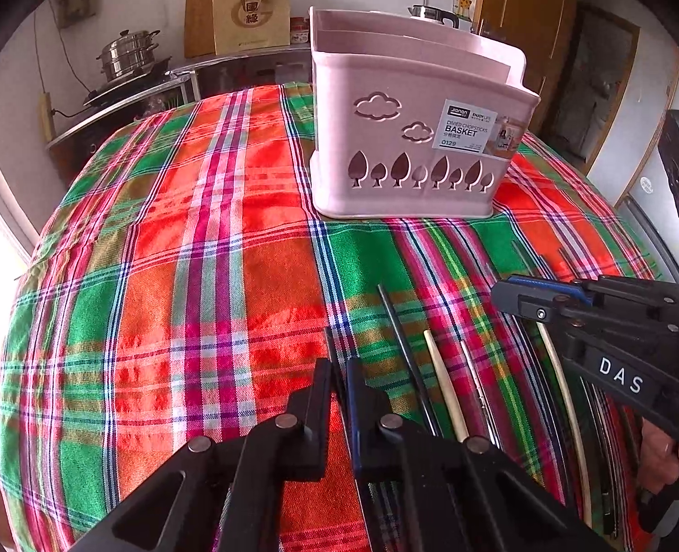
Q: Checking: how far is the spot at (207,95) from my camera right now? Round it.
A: 95 centimetres
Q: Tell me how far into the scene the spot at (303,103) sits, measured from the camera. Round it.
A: 33 centimetres
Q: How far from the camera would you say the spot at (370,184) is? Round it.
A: 17 centimetres
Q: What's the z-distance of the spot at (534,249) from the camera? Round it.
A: 18 centimetres
